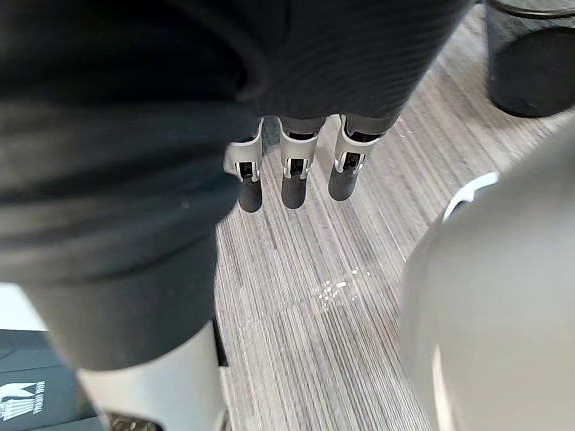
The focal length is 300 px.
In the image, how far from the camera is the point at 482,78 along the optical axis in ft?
1.867

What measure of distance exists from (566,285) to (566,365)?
0.042 m

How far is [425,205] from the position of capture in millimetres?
561

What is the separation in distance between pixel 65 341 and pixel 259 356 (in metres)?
0.667

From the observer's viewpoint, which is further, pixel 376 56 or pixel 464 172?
pixel 464 172

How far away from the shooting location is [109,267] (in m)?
0.047

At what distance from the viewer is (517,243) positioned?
0.193m

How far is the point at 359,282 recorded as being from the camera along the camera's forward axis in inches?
23.03

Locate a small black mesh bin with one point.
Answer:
(544, 63)

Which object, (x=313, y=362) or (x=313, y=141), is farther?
(x=313, y=362)

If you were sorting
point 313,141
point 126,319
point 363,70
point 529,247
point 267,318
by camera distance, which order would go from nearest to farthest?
point 126,319, point 363,70, point 313,141, point 529,247, point 267,318

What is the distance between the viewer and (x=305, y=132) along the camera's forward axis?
0.117 m

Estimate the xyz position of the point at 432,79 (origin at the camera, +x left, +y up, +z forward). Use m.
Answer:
(-0.291, 0.274, 0.615)

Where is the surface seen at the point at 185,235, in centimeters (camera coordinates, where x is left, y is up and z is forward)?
(1.9, -0.4, 5.4)

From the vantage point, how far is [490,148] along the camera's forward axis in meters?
0.533

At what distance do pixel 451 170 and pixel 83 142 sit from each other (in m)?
0.613

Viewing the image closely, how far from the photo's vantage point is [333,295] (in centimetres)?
60.4

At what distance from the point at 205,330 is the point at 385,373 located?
0.559m
